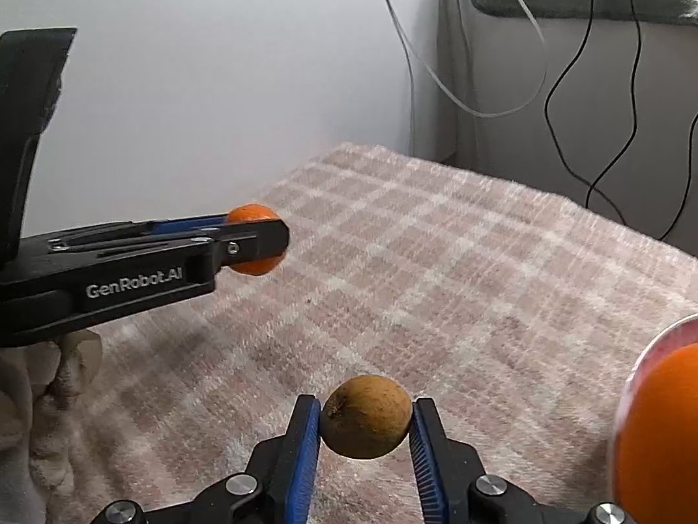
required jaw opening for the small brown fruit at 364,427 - 25 mm
